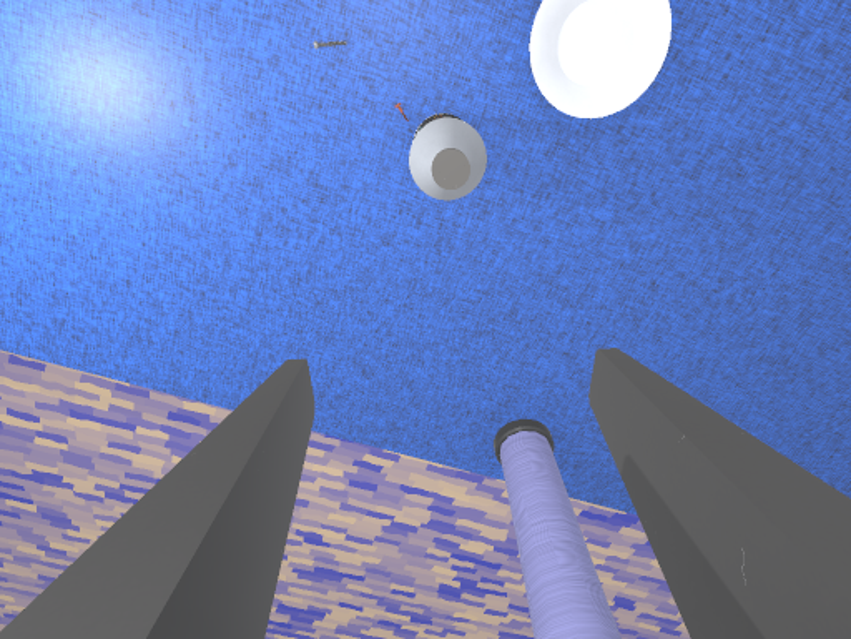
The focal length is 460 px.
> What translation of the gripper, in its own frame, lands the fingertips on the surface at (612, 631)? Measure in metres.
right 0.157, then down 0.353, then forward 0.128
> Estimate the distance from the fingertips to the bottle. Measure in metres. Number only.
0.272
